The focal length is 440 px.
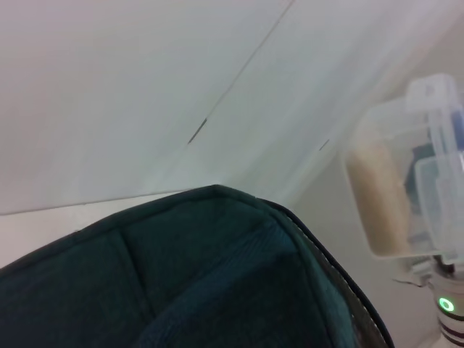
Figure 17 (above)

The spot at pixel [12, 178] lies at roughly four hundred fourteen millimetres from the camera.
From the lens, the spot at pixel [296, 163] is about one thousand two hundred thirty-nine millimetres away.
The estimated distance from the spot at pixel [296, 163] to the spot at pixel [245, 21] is seven hundred sixty-seven millimetres.
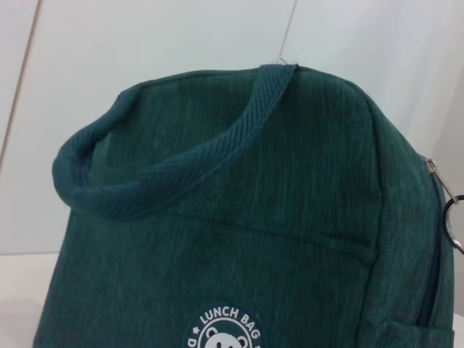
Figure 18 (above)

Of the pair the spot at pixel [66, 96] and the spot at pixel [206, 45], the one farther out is the spot at pixel [206, 45].
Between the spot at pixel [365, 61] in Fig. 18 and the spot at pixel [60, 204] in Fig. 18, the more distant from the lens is the spot at pixel [365, 61] in Fig. 18.
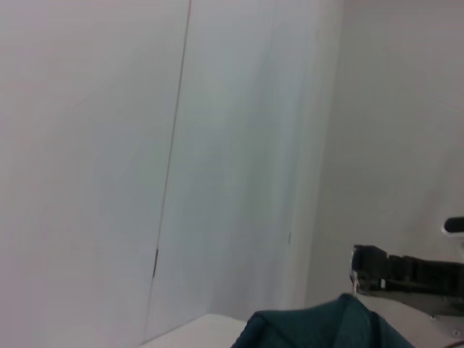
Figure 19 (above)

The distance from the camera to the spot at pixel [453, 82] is one thousand five hundred eighty millimetres.
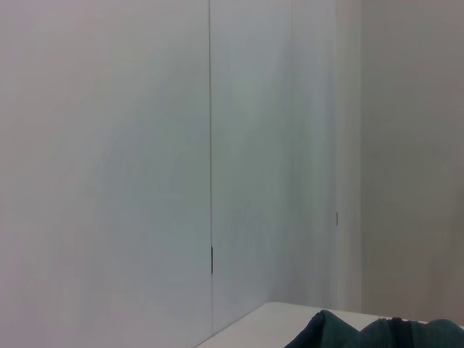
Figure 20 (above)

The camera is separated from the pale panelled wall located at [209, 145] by seven hundred eleven millimetres.
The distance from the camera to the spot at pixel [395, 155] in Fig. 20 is one thousand six hundred forty-six millimetres.
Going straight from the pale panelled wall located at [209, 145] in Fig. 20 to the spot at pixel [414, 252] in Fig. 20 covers one thousand two hundred two millimetres.
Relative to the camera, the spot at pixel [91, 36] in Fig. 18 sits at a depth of four hundred thirty millimetres.
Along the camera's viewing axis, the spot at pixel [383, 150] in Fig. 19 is one thousand six hundred thirty-seven millimetres out.
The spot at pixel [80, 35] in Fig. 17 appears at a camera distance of three hundred forty-seven millimetres.
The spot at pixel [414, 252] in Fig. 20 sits one thousand six hundred twenty-four millimetres from the camera.
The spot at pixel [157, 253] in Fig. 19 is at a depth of six hundred seventy-six millimetres.
